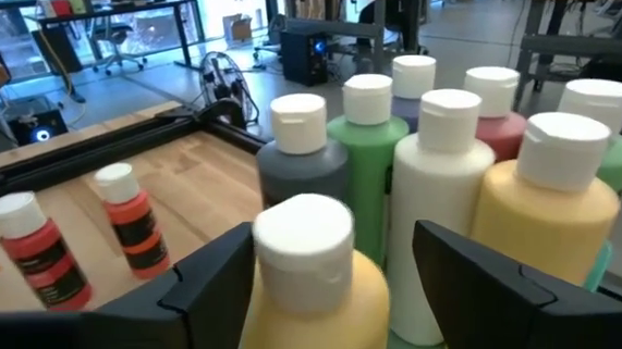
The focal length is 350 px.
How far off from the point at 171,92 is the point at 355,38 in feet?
5.97

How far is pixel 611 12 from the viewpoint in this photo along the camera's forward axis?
2696 mm

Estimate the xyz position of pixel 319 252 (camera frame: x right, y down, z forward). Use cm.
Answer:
(0.2, 1.9, 8.7)

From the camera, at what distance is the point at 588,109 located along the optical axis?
162mm

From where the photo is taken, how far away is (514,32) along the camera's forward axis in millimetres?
4091

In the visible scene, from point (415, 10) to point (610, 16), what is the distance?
57.41 inches

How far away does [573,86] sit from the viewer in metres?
0.17

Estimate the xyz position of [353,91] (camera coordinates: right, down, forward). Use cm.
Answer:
(2.4, -4.6, 19.8)

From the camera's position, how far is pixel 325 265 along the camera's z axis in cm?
8.8

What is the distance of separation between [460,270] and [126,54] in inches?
190.24

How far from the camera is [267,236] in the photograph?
3.60 inches

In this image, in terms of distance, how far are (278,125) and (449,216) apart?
9.5 cm

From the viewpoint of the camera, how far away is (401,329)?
235mm

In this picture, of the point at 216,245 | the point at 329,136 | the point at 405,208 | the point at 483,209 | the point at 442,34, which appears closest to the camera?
the point at 216,245

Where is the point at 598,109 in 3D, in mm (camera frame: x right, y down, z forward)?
(131, -30, 160)

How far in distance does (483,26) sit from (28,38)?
17.603 feet

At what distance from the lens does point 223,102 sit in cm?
57.1

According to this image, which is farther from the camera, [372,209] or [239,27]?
[239,27]

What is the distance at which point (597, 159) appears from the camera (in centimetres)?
13.3

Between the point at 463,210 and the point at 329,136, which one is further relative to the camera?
the point at 329,136

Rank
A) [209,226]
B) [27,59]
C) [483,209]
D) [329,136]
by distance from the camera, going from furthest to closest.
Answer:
[27,59], [209,226], [329,136], [483,209]

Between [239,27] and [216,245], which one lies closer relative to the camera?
[216,245]

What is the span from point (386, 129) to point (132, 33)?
476.0 cm
